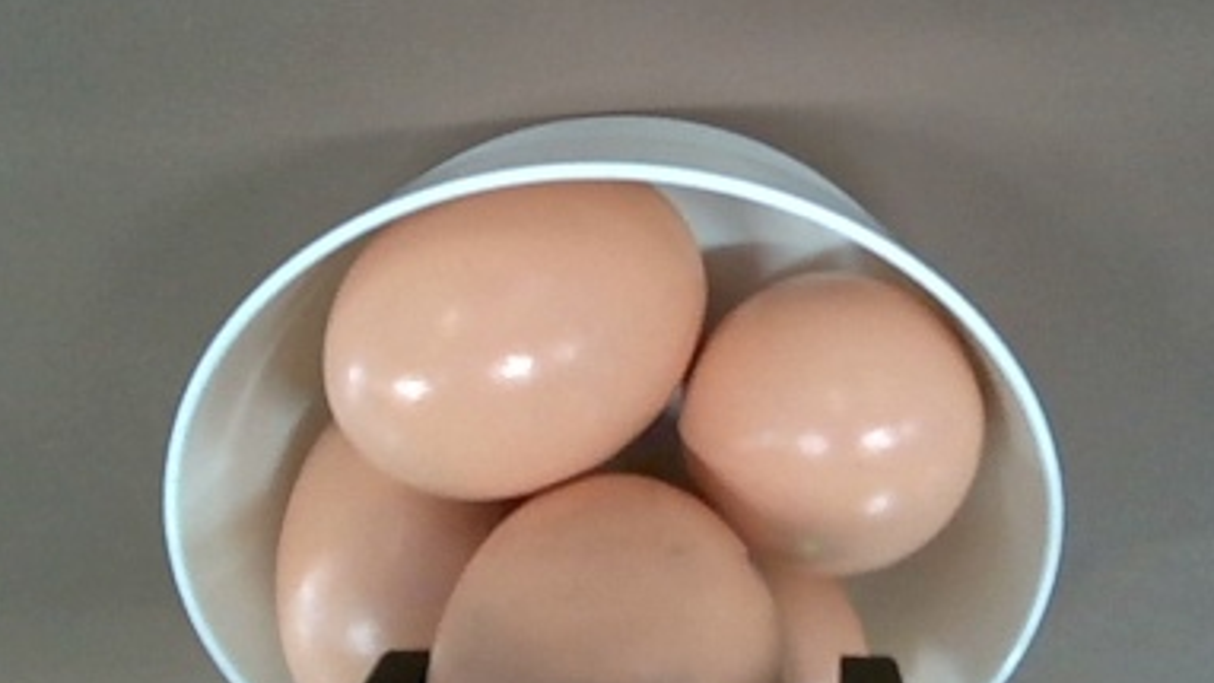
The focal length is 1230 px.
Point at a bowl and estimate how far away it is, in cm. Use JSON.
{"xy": [958, 608], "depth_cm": 18.2}
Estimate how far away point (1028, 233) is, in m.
0.195
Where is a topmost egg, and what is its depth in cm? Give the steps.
Pixel: (513, 328)
Opposite edges: (325, 339), (697, 339)
Size in the image = 697 − 325 = 372 px
Physical size ≈ 4.8 cm
Distance from the camera = focal length × physical size ÷ size in the image = 1230 × 4.8 ÷ 372 = 15.9 cm
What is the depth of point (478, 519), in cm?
16.8
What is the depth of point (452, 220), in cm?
15.0
